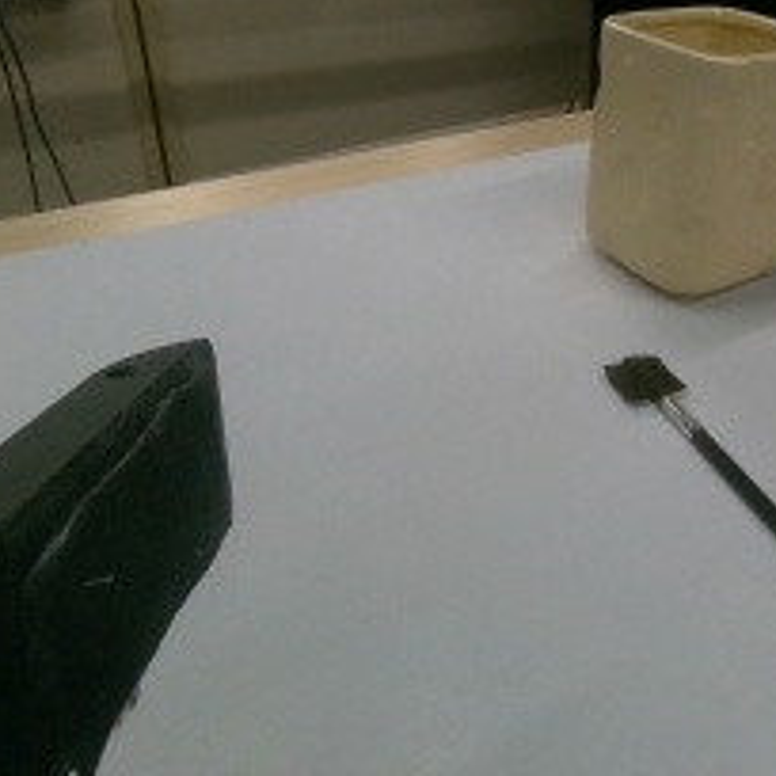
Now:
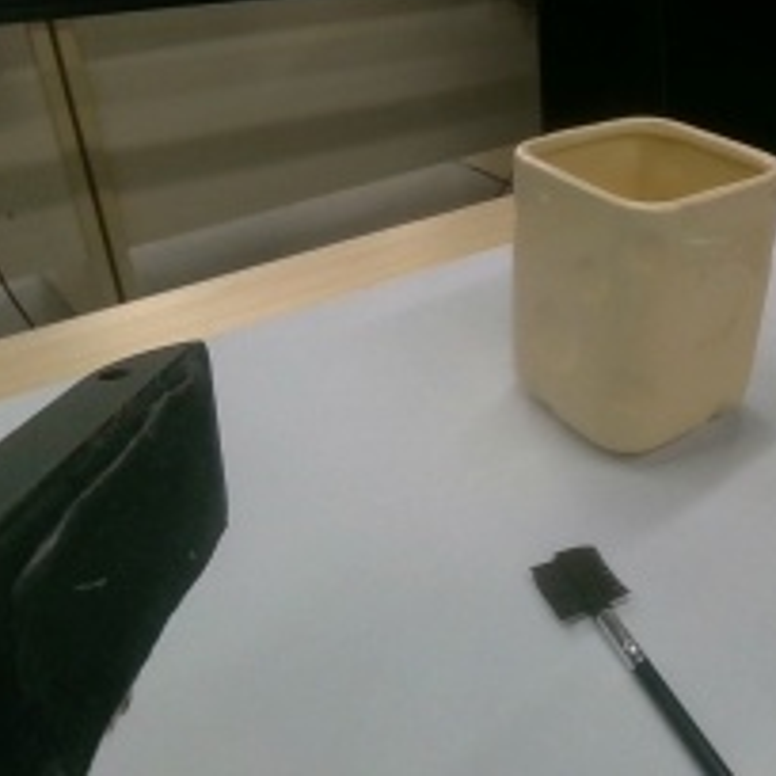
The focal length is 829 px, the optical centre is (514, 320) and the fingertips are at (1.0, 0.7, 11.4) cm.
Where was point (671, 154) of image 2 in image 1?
[737, 39]
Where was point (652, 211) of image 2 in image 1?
[727, 63]
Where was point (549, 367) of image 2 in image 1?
[620, 216]
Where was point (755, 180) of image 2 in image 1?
out of view
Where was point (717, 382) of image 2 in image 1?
[768, 238]
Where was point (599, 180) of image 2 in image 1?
[679, 42]
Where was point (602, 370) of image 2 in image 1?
[671, 213]
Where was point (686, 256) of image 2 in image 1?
[753, 107]
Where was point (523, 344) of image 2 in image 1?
[595, 204]
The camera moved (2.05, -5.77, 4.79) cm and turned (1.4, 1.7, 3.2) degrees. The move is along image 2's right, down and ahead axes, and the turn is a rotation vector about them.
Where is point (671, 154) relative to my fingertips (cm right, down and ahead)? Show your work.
Match in image 1: (737, 39)
Lens distortion: small
Corrected for the turn = (737, 39) rotated by (-1.4, -1.7, -3.2) degrees = (694, 52)
Disparity in y = 52 - 154 = -102 px
Pixels from centre = 52 - 320 = -268 px
Depth = (focal length * move down - pixels from centre * move ahead) / disparity = (829 * (-5.77) - (-268) * 4.79) / (-102) = (-4783.33 - (-1283.72)) / (-102) = -3499.61 / (-102) = 34.3 cm
Right of the camera = (x - centre x) * depth / focal length = (671 - 514) * 34.3 / 829 = 6.5 cm
Down from the camera = (y - centre y) * depth / focal length = (154 - 320) * 34.3 / 829 = -6.9 cm
Offset = (right, down, depth) - fingertips = (6.5, -6.9, 34.3) - (1.0, 0.7, 11.4) = (5.5, -7.6, 22.9) cm
Between the fingers? no
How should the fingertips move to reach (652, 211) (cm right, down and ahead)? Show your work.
Match in image 1: (727, 63)
Lens distortion: small
Corrected for the turn = (727, 63) rotated by (-1.4, -1.7, -3.2) degrees = (686, 76)
Disparity in y = 76 - 211 = -135 px
Pixels from centre = 76 - 320 = -244 px
Depth = (focal length * move down - pixels from centre * move ahead) / disparity = (829 * (-5.77) - (-244) * 4.79) / (-135) = (-4783.33 - (-1168.76)) / (-135) = -3614.57 / (-135) = 26.8 cm
Right of the camera = (x - centre x) * depth / focal length = (652 - 514) * 26.8 / 829 = 4.5 cm
Down from the camera = (y - centre y) * depth / focal length = (211 - 320) * 26.8 / 829 = -3.5 cm
Offset = (right, down, depth) - fingertips = (4.5, -3.5, 26.8) - (1.0, 0.7, 11.4) = (3.5, -4.2, 15.4) cm
Between the fingers? no
